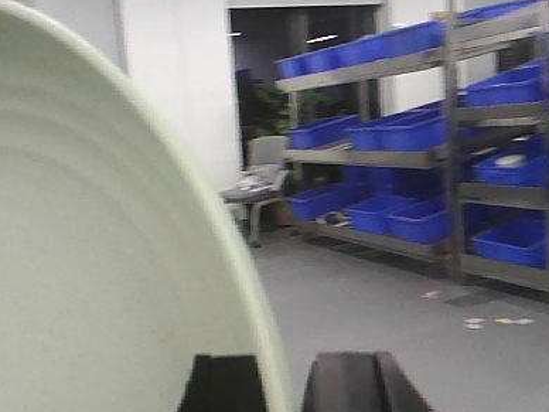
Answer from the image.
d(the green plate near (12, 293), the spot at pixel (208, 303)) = 53 mm
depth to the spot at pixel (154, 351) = 148 mm
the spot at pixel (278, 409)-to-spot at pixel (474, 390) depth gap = 2405 mm
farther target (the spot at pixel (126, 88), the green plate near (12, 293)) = the green plate near (12, 293)
